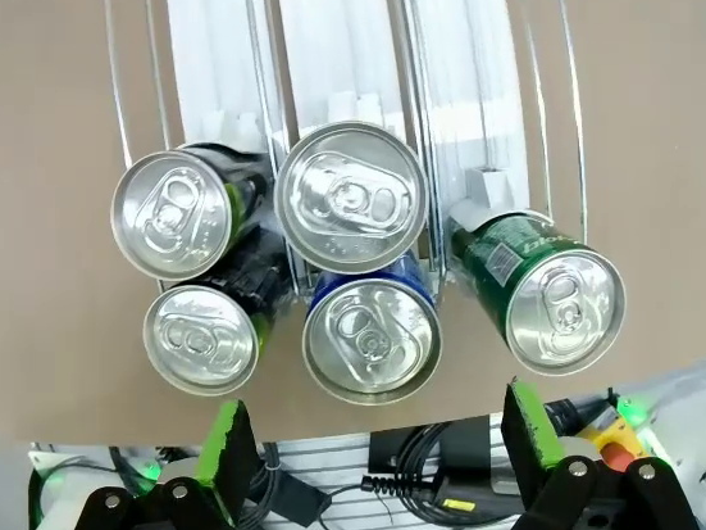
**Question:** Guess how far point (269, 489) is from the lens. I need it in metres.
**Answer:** 0.509 m

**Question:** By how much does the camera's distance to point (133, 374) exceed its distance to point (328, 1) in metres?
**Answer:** 0.082 m

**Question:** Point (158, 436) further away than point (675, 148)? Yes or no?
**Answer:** yes

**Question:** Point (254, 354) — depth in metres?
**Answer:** 0.188 m

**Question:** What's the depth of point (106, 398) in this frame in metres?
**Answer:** 0.344 m

